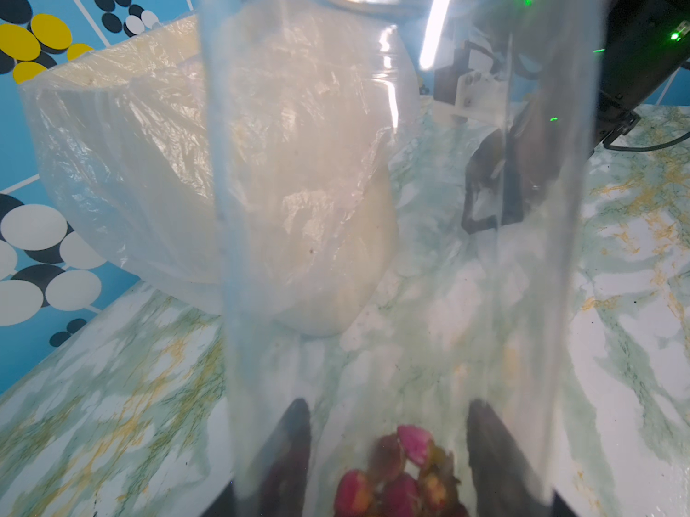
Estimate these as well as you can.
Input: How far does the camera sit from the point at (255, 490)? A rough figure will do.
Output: 67 millimeters
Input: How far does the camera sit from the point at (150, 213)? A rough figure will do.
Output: 178 millimeters
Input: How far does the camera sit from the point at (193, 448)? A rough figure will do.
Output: 321 millimeters
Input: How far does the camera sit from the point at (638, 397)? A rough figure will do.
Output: 228 millimeters
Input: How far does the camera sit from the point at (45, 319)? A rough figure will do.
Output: 481 millimeters
